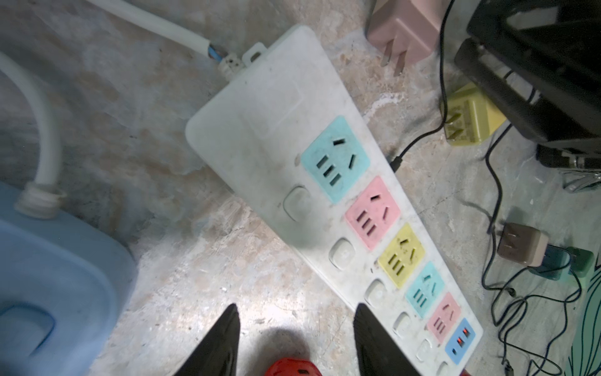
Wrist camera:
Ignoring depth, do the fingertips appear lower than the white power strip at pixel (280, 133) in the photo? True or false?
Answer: true
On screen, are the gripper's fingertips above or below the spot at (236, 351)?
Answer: above
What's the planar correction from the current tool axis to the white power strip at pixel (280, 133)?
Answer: 8 mm left, then 65 mm up
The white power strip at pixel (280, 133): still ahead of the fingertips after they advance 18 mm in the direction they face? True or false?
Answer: true
